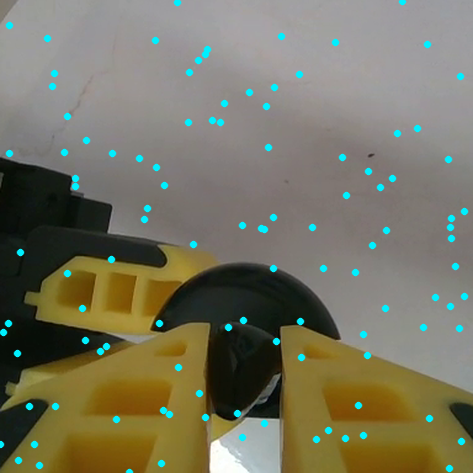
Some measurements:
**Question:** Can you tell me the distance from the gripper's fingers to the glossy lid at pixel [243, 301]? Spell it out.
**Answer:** Twenty millimetres

